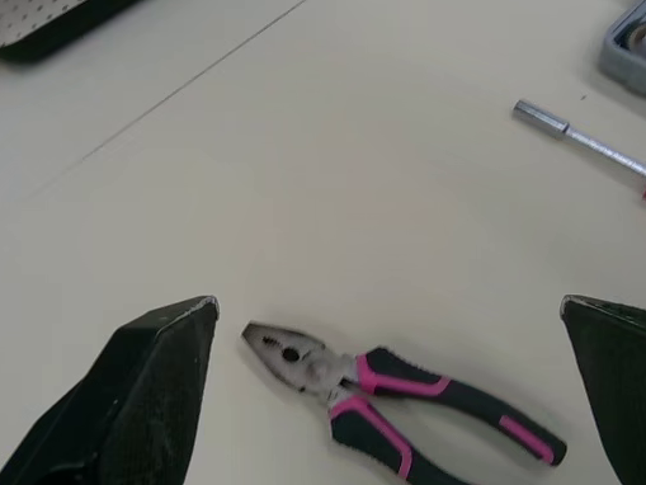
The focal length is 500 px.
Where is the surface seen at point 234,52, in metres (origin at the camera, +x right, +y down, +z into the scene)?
(-0.062, -0.133, 0.357)

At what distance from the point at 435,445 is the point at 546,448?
0.048 metres

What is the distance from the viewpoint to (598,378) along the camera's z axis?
8.5cm

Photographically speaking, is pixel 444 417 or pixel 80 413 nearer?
pixel 80 413

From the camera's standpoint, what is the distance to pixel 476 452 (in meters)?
0.219

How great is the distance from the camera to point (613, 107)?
0.293 m

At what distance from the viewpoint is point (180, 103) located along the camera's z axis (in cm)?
34.0

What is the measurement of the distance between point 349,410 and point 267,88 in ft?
0.721

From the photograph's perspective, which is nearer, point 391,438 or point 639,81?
point 391,438

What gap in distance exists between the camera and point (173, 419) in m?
0.076

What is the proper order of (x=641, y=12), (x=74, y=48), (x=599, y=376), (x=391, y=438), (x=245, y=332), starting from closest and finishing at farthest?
(x=599, y=376)
(x=391, y=438)
(x=245, y=332)
(x=641, y=12)
(x=74, y=48)

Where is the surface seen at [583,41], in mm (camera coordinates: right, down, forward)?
(171, -132, 318)

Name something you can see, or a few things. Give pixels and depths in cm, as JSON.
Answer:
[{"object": "pliers", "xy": [418, 380], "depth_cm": 22.3}]

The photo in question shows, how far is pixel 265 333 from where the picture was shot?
24.5 centimetres

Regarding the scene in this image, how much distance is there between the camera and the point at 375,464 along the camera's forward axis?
0.729 ft

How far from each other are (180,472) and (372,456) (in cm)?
15.4

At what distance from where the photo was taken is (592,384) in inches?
3.47

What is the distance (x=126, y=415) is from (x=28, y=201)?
0.305 m
